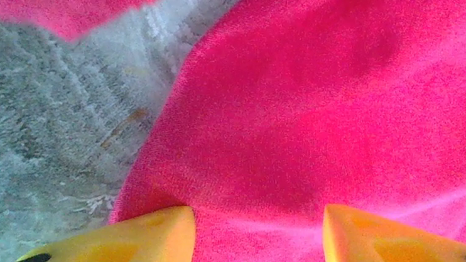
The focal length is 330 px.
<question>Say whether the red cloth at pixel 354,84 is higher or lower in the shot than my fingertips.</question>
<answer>higher</answer>
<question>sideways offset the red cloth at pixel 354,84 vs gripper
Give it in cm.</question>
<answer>right 2.6 centimeters</answer>
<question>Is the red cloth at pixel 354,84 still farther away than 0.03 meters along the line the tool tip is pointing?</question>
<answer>nope</answer>
